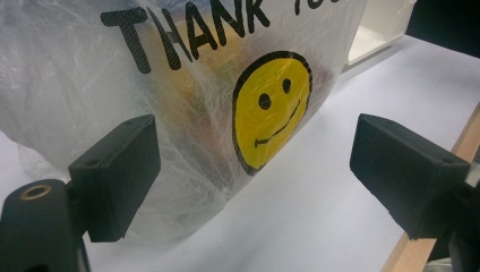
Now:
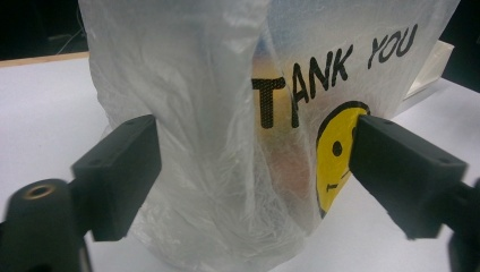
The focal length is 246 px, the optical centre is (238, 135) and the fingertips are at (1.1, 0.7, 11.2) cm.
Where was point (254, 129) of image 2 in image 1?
[131, 76]
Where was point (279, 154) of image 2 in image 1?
[170, 103]
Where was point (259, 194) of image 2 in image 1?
[163, 149]
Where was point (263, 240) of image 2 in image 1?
[174, 198]
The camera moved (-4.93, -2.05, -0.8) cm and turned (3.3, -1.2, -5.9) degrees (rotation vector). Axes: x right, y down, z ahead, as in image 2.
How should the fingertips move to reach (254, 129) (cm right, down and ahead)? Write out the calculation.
Match in image 1: (131, 76)
Lens distortion: small
With the camera's turn undone = (131, 76) rotated by (-3.3, 1.2, 5.9) degrees = (144, 81)
Disparity in x = 144 - 254 = -110 px
Pixels from centre = 144 - 238 = -94 px
Depth = (focal length × move right - pixels from centre × move ahead) / disparity = (246 × (-4.93) - (-94) × (-0.8)) / (-110) = (-1212.78 - 75.2) / (-110) = -1287.98 / (-110) = 11.7 cm
Right of the camera = (x - centre x) × depth / focal length = (254 - 238) × 11.7 / 246 = 0.8 cm
Down from the camera = (y - centre y) × depth / focal length = (129 - 135) × 11.7 / 246 = -0.3 cm
Offset = (right, down, depth) - fingertips = (0.8, -0.3, 11.7) - (1.1, 0.7, 11.2) = (-0.3, -1.0, 0.5) cm
Is that point where the fingertips would close? maybe
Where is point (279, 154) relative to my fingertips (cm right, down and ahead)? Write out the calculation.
Match in image 1: (170, 103)
Lens distortion: small
With the camera's turn undone = (170, 103) rotated by (-3.3, 1.2, 5.9) degrees = (179, 111)
Disparity in x = 179 - 279 = -100 px
Pixels from centre = 179 - 238 = -59 px
Depth = (focal length × move right - pixels from centre × move ahead) / disparity = (246 × (-4.93) - (-59) × (-0.8)) / (-100) = (-1212.78 - 47.2) / (-100) = -1259.98 / (-100) = 12.6 cm
Right of the camera = (x - centre x) × depth / focal length = (279 - 238) × 12.6 / 246 = 2.1 cm
Down from the camera = (y - centre y) × depth / focal length = (154 - 135) × 12.6 / 246 = 1.0 cm
Offset = (right, down, depth) - fingertips = (2.1, 1.0, 12.6) - (1.1, 0.7, 11.2) = (1.0, 0.3, 1.4) cm
Is that point where the fingertips would close? maybe
